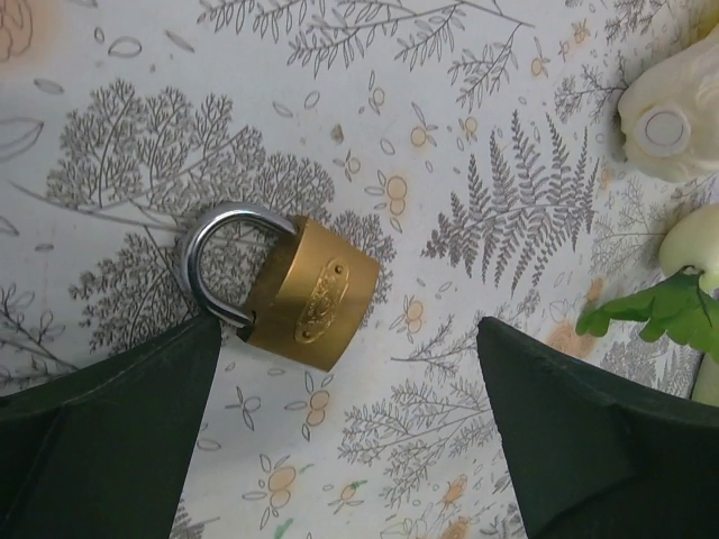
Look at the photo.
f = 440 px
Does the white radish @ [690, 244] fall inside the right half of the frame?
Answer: yes
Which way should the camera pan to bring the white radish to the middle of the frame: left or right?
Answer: right
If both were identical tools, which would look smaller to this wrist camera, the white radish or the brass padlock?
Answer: the white radish
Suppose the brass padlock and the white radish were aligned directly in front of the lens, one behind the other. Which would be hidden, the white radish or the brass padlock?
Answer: the white radish
